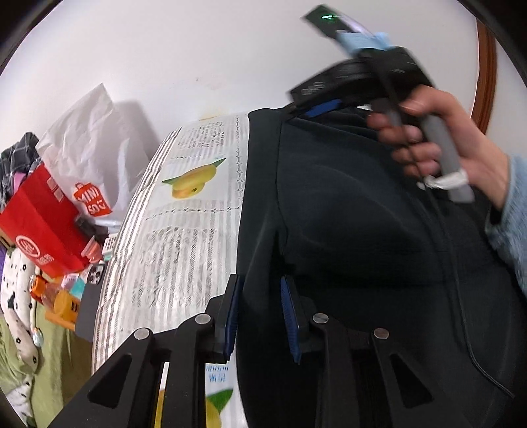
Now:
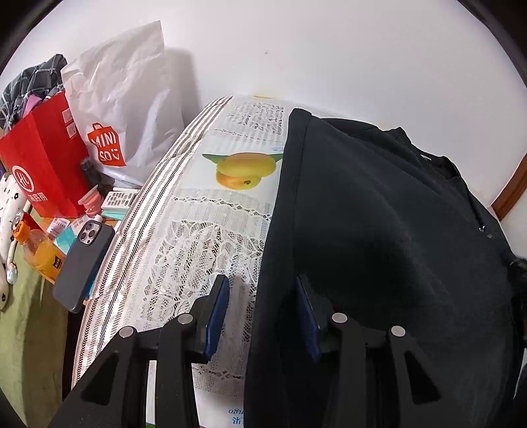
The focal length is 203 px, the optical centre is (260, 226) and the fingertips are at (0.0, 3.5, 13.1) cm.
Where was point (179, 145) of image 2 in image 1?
[144, 180]
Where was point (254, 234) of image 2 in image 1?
[206, 226]
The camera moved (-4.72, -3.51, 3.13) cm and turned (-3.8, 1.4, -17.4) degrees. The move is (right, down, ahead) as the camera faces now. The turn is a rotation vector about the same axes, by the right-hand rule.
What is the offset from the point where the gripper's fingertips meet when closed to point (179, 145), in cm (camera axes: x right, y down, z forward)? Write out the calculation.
Match in image 1: (144, 180)
Lens distortion: too large to triangulate
Depth ≈ 21.2 cm
Right of the camera ≈ -9.6 cm
Down from the camera ≈ -9.6 cm
From the fingertips = (right, down, depth) − fingertips = (-9.6, -9.6, 21.2) − (0.0, 3.5, 13.1) = (-9.6, -13.1, 8.1) cm
Between the fingers? no
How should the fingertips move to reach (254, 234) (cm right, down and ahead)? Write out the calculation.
Match in image 1: (206, 226)
Lens distortion: small
Corrected for the turn = (206, 226) rotated by (3.8, -1.4, 17.4) degrees = (205, 196)
Parallax in x = 205 − 254 = -49 px
Pixels from centre = 205 − 260 = -55 px
Depth = (focal length × move right − pixels from centre × move ahead) ÷ parallax = (203 × (-4.72) − (-55) × 3.13) ÷ (-49) = (-958.16 − (-172.15)) ÷ (-49) = -786.01 ÷ (-49) = 16.0 cm
Right of the camera = (x − centre x) × depth ÷ focal length = (254 − 260) × 16.0 ÷ 203 = -0.5 cm
Down from the camera = (y − centre y) × depth ÷ focal length = (234 − 226) × 16.0 ÷ 203 = 0.6 cm
From the fingertips = (right, down, depth) − fingertips = (-0.5, 0.6, 16.0) − (0.0, 3.5, 13.1) = (-0.5, -2.9, 2.9) cm
Between the fingers? no
